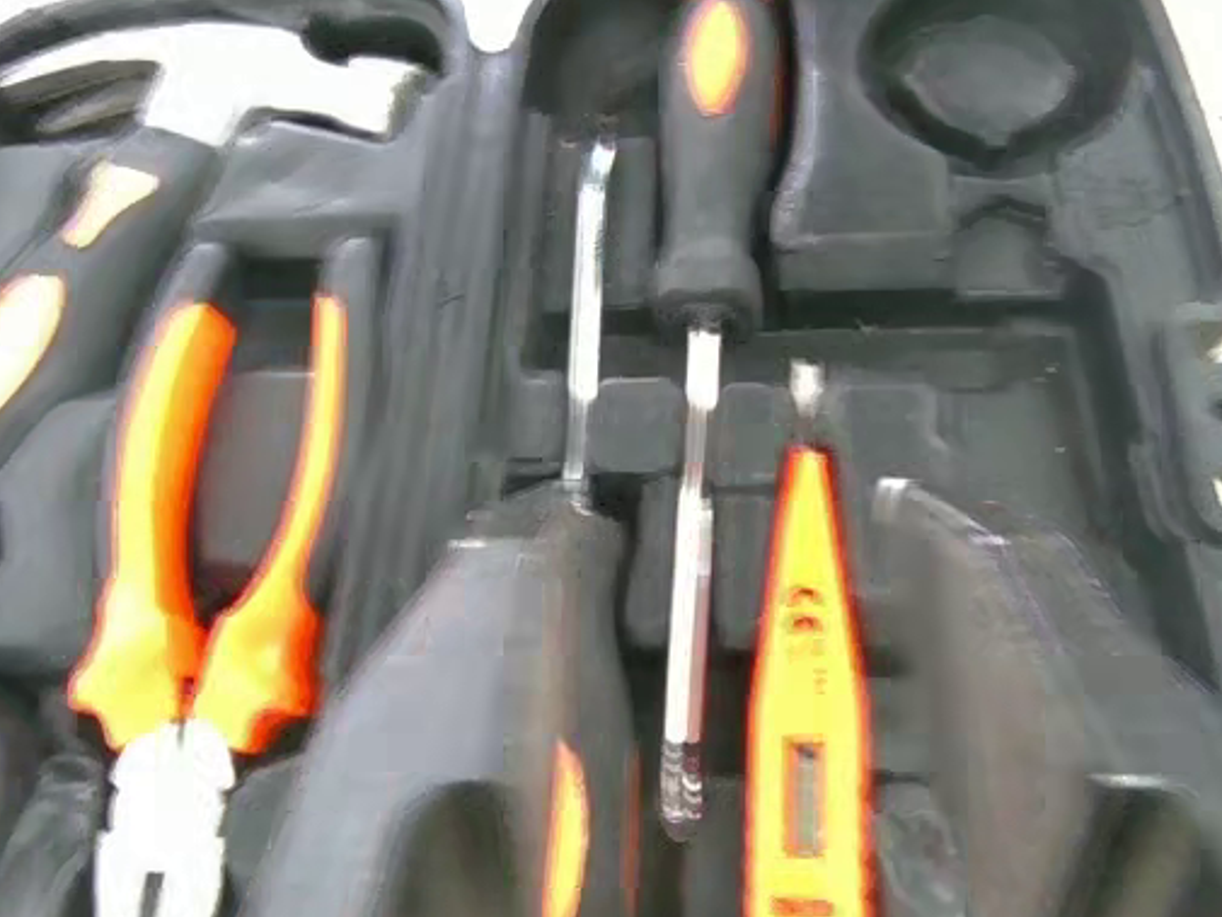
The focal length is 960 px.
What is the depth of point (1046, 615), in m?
0.09
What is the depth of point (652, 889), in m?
0.15
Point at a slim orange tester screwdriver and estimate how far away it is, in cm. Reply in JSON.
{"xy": [807, 678], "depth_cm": 15.4}
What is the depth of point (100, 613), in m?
0.17
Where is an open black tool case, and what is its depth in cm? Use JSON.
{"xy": [1143, 269], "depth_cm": 17.4}
